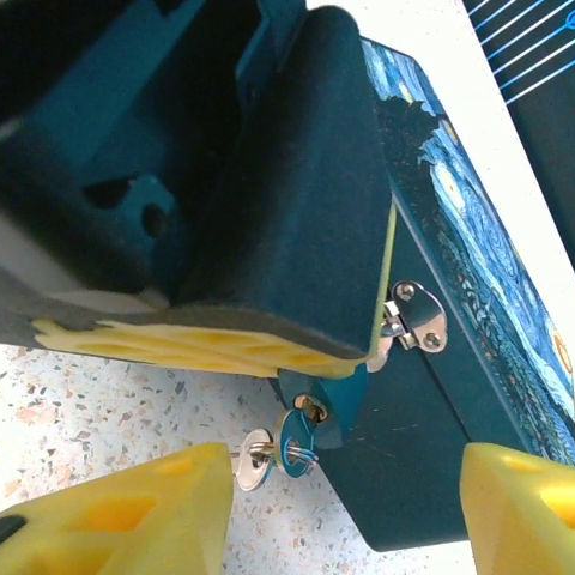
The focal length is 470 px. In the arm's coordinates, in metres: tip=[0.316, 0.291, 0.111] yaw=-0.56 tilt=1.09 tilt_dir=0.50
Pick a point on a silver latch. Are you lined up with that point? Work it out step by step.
Silver latch: pixel (413, 312)
Where the gripper would land, going straight down: (313, 469)
Error right in the image ≈ 0.033 m
Error up in the image ≈ 0.044 m
Image right, in the arm's axes = (cos(yaw), sin(yaw)) = (cos(-0.56), sin(-0.56)) = (0.847, -0.531)
Image up, in the arm's axes = (-sin(yaw), cos(yaw)) = (0.531, 0.847)
Move = error right × image right + error up × image up = 0.033 × (0.847, -0.531) + 0.044 × (0.531, 0.847) = (0.051, 0.020) m
New position = tip + move = (0.316, 0.291) + (0.051, 0.020) = (0.367, 0.311) m
Length of the move = √(0.051² + 0.020²) = 0.055 m
Lined up (within 0.02 m)? 0.055 ≥ 0.02, so no
